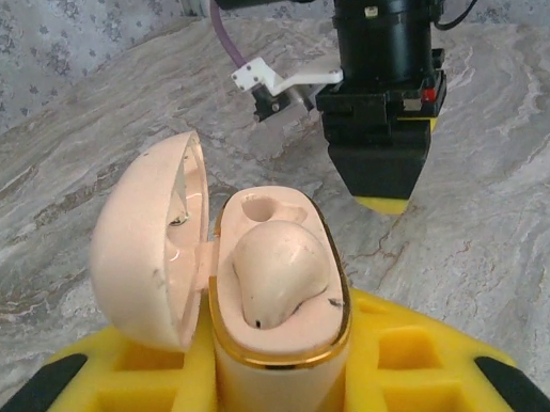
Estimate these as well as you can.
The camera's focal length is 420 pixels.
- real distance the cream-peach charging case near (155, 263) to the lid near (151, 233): 0.004 m
